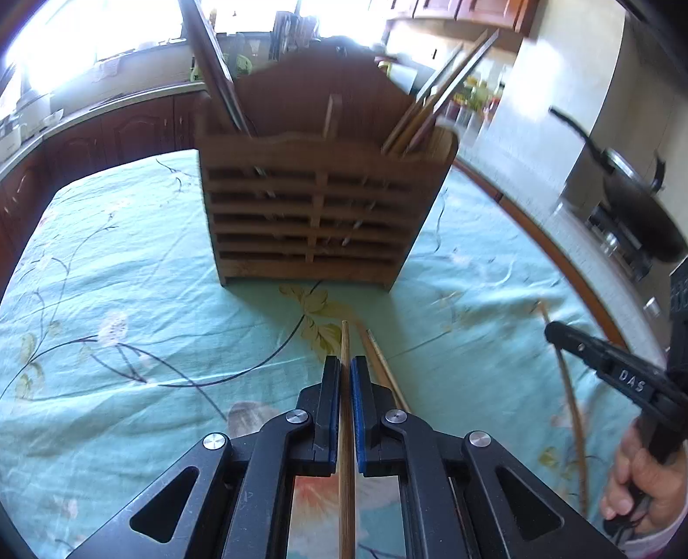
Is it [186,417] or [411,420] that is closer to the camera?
[411,420]

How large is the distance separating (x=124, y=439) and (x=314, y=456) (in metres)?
0.142

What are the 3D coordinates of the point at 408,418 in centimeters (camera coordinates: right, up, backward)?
(1.9, -4.0, -7.1)

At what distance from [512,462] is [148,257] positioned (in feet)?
0.964

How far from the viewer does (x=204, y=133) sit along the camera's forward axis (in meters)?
0.130

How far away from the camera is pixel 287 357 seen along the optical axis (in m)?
0.178

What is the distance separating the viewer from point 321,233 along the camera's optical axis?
190 mm

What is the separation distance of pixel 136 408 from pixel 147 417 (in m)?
0.011

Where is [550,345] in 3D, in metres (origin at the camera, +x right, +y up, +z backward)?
(0.218, -0.065, -0.226)

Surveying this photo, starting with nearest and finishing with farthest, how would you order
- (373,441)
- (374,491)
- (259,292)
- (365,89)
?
(373,441) < (374,491) < (365,89) < (259,292)

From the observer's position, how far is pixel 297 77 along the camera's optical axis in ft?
0.486

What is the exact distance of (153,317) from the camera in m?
0.176

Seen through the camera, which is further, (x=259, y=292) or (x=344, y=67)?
(x=259, y=292)

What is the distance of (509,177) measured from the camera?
1.770ft

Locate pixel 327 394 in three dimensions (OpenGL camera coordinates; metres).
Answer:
(-0.005, -0.037, -0.085)

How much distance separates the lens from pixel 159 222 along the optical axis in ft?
0.841

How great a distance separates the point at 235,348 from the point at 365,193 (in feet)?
0.436

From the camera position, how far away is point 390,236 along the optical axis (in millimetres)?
196

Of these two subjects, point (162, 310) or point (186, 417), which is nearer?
point (186, 417)

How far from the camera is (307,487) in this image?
11.9cm

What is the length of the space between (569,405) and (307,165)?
29.3 centimetres

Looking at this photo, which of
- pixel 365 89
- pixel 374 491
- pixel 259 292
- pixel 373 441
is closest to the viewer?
pixel 373 441

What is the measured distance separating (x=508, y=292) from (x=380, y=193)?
205 mm
